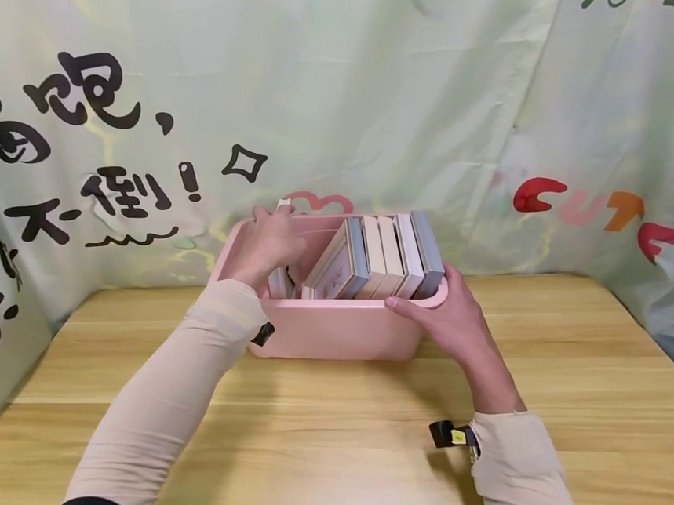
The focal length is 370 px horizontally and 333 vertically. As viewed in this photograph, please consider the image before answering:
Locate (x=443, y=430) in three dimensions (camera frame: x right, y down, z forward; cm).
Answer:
(11.7, 21.9, 42.7)

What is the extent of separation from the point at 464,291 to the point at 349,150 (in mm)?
263

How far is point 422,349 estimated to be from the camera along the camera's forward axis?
0.584 m

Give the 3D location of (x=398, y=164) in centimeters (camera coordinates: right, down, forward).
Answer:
(9.1, -14.7, 55.5)

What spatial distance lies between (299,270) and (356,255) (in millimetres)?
194

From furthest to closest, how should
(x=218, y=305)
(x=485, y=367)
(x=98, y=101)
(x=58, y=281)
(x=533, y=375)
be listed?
1. (x=58, y=281)
2. (x=533, y=375)
3. (x=98, y=101)
4. (x=485, y=367)
5. (x=218, y=305)

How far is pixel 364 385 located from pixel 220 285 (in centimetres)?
30.7

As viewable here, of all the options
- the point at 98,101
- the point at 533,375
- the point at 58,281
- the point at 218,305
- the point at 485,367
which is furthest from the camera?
the point at 58,281

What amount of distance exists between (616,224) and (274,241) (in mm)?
540

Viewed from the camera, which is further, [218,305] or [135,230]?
[135,230]

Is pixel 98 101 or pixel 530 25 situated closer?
pixel 530 25

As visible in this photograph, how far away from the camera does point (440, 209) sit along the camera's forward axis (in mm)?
613

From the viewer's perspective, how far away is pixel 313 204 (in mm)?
615

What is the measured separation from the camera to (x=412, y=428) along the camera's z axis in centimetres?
50.3

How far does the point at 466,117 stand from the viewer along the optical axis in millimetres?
492

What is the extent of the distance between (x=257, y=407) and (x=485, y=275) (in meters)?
0.489

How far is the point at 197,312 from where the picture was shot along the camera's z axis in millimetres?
354

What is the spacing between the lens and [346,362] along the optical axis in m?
0.580

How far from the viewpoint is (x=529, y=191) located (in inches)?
23.82

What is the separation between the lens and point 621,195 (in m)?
0.572

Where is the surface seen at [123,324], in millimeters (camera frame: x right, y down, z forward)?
(-396, 149, 656)

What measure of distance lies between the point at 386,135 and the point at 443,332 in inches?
11.77

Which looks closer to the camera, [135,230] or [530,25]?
[530,25]
